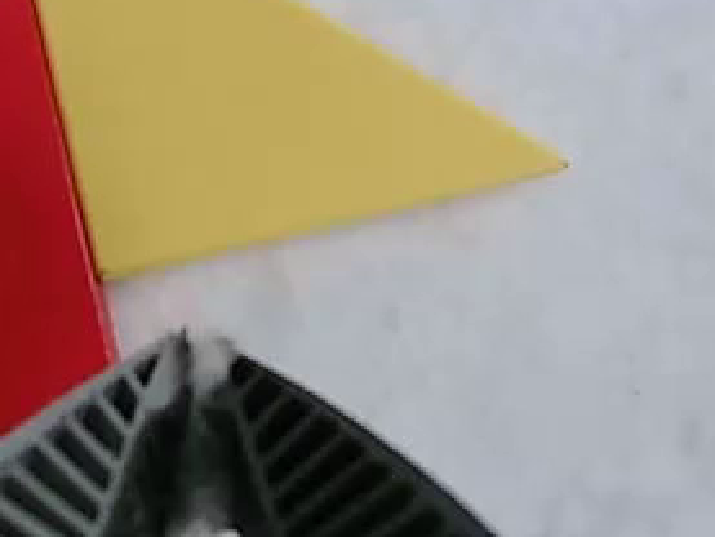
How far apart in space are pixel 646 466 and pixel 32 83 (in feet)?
0.320

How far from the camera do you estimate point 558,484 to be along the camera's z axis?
0.166 meters

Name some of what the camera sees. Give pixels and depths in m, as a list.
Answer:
- yellow triangle (220,91): 0.153 m

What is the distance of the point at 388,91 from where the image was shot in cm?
15.6

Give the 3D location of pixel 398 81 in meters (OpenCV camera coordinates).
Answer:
(0.006, -0.025, 0.156)

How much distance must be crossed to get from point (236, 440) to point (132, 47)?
0.059 meters

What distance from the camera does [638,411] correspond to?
16.7 cm

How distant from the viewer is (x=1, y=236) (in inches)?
5.91

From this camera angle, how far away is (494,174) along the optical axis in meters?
0.159

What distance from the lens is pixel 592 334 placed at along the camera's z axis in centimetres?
16.6

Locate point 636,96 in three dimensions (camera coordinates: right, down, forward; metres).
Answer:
(0.038, -0.024, 0.166)

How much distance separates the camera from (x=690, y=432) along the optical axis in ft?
0.553

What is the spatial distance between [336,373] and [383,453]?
51 millimetres

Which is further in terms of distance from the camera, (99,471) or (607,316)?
(607,316)

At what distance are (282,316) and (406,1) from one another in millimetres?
47

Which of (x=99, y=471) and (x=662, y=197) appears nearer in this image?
(x=99, y=471)

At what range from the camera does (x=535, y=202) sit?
0.165 m
